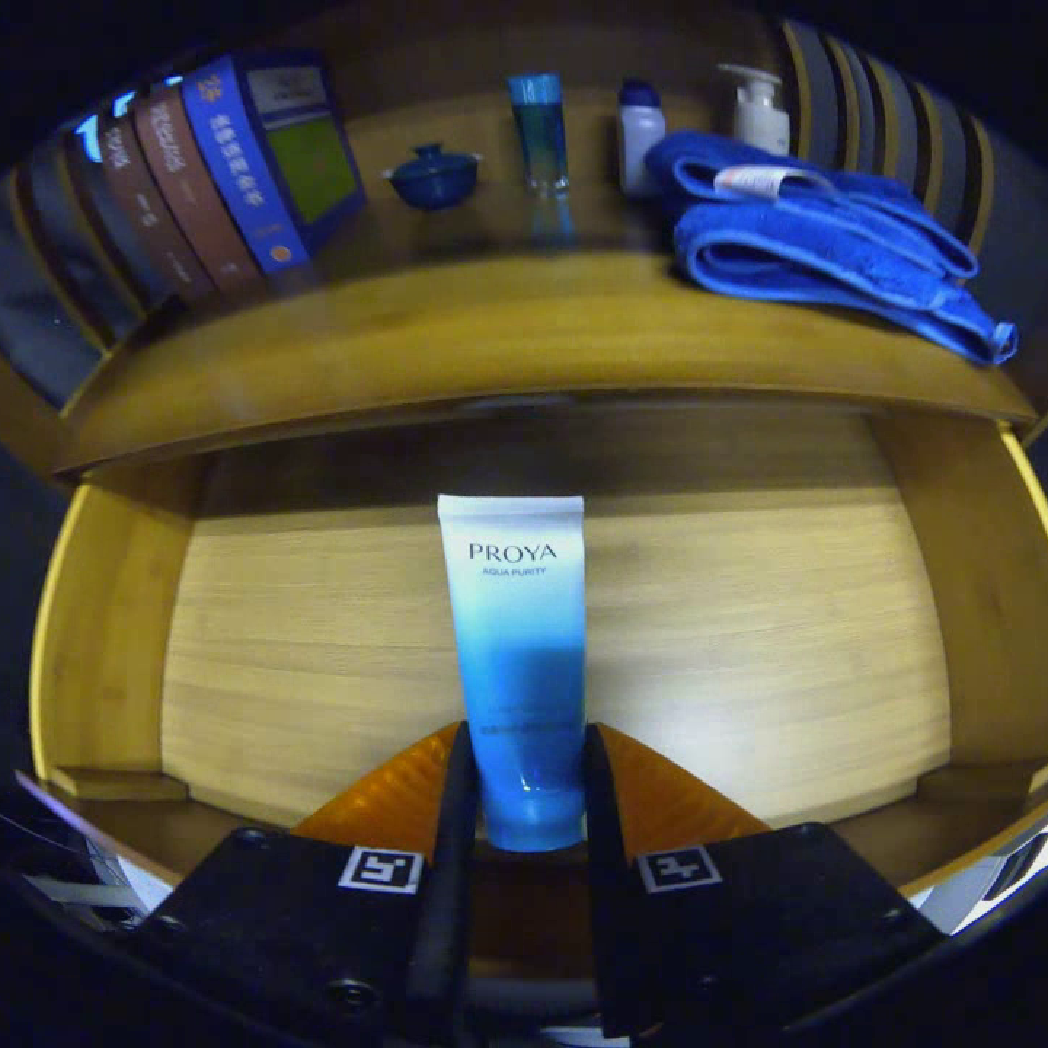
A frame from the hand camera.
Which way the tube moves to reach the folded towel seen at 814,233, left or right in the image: right.
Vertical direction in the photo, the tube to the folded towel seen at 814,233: up.
